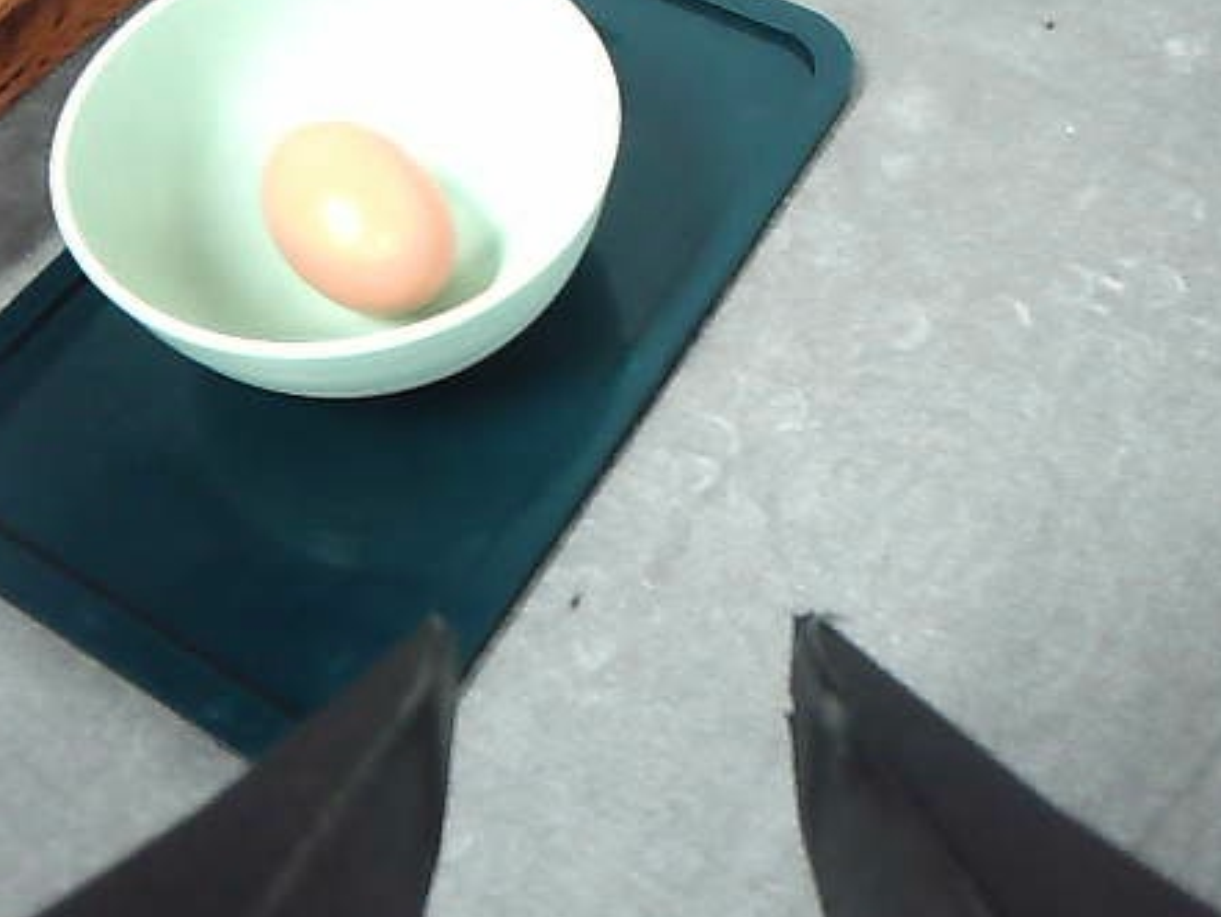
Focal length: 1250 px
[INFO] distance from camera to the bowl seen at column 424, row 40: 0.337 m
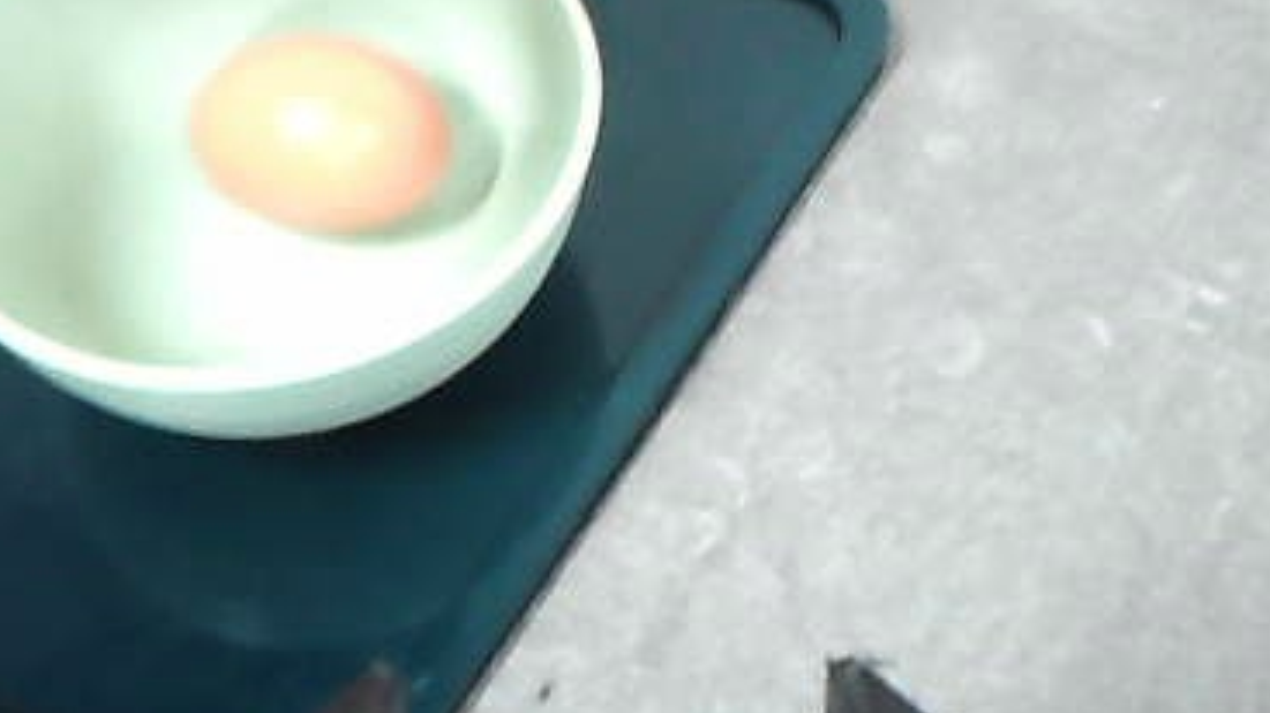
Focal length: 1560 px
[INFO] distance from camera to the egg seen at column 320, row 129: 0.323 m
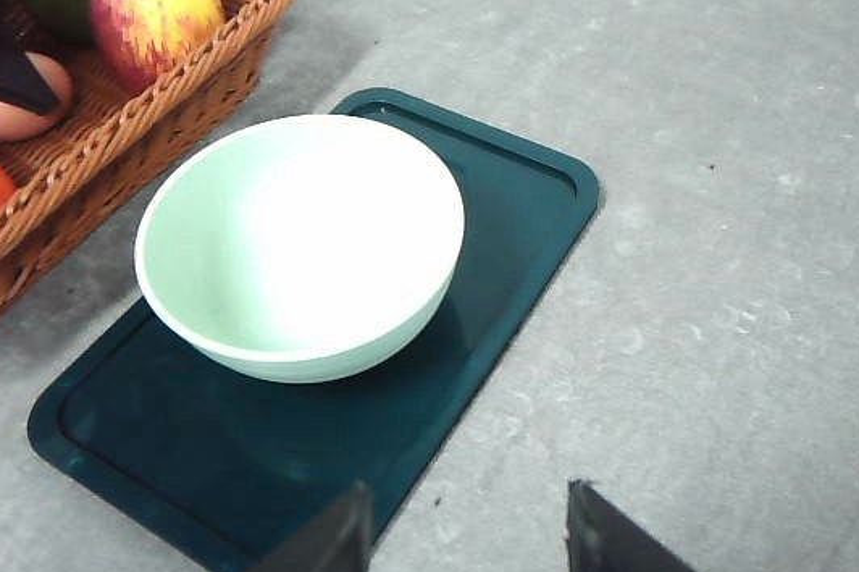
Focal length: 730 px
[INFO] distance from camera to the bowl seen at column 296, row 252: 0.350 m
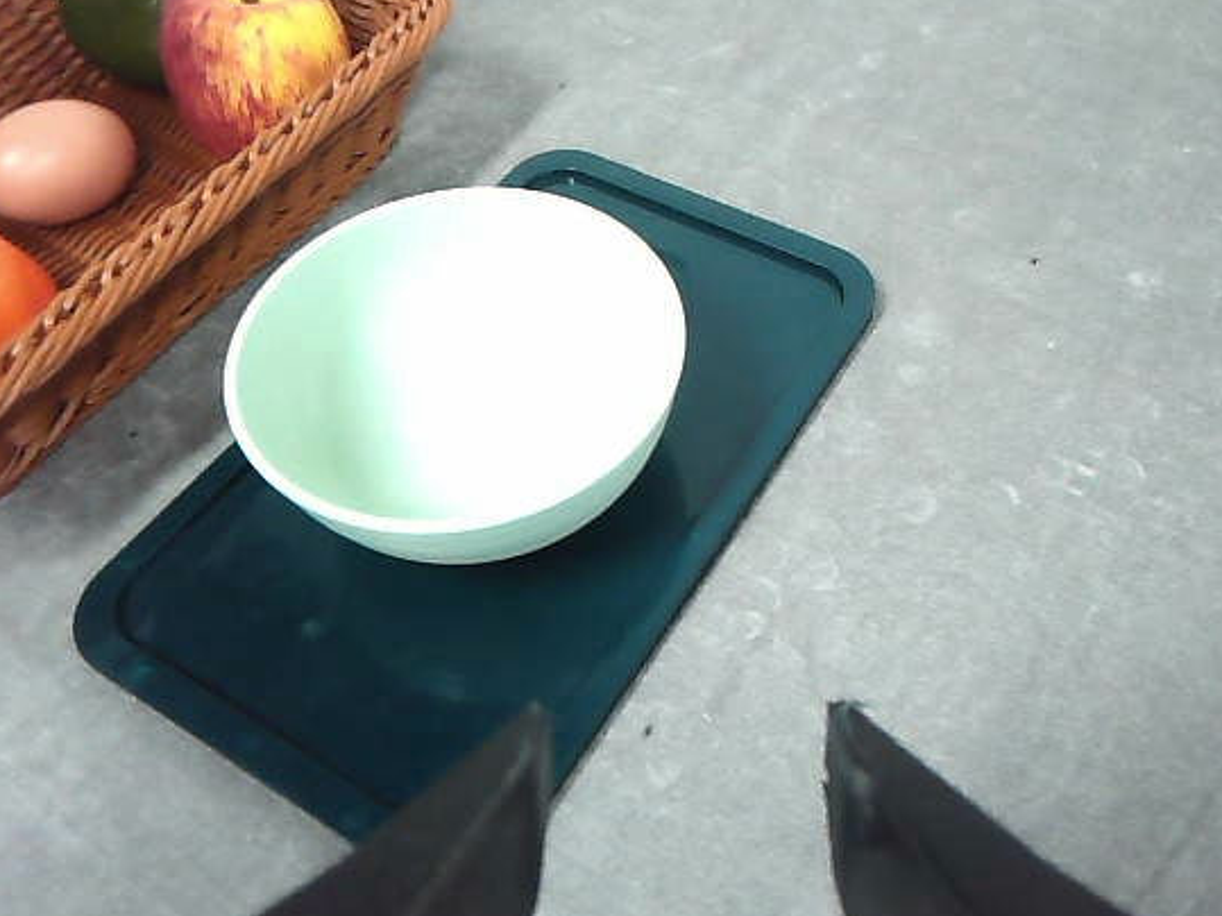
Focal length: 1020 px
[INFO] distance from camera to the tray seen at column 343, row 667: 0.309 m
